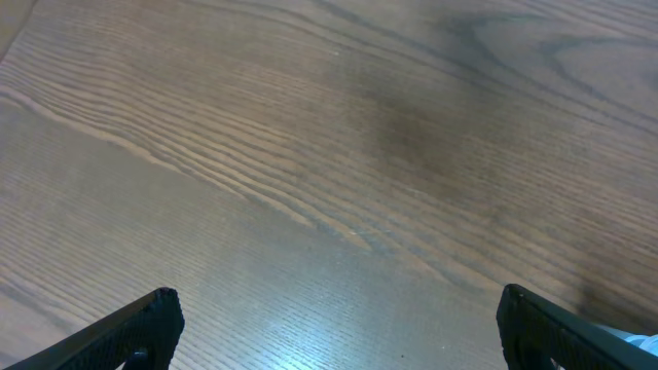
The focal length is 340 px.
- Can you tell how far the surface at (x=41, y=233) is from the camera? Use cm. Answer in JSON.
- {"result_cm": 36.8}
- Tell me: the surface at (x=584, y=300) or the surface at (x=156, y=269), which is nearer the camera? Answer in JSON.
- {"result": "surface at (x=584, y=300)"}
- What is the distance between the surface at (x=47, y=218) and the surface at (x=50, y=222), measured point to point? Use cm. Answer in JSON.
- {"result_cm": 0.7}
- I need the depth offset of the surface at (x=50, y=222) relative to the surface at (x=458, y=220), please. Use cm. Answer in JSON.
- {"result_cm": 5.4}
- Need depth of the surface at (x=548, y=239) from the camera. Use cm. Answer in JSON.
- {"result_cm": 30.2}
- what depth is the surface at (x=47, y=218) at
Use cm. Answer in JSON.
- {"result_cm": 37.0}
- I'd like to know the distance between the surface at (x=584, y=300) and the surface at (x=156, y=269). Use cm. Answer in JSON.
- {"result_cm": 40.6}
